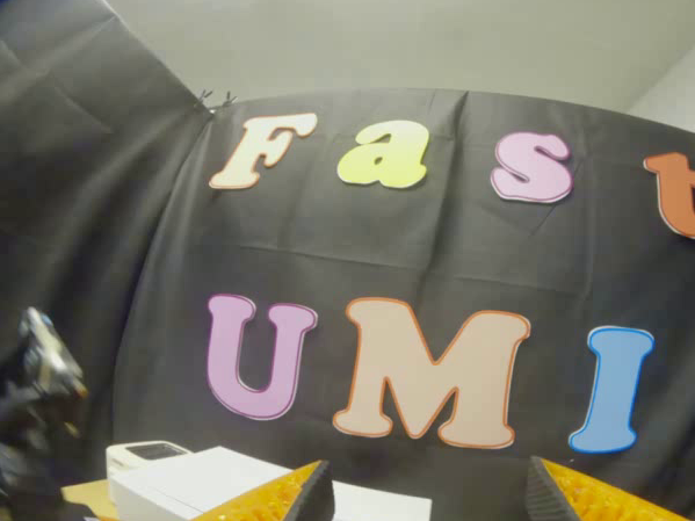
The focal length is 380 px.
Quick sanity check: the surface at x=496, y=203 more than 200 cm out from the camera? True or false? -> False
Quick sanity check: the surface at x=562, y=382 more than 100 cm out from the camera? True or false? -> False
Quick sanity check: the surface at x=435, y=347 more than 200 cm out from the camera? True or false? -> False
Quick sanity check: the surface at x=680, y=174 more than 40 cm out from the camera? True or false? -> True
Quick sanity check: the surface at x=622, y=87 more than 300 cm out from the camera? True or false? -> False
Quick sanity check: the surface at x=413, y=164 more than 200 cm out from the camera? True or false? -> False
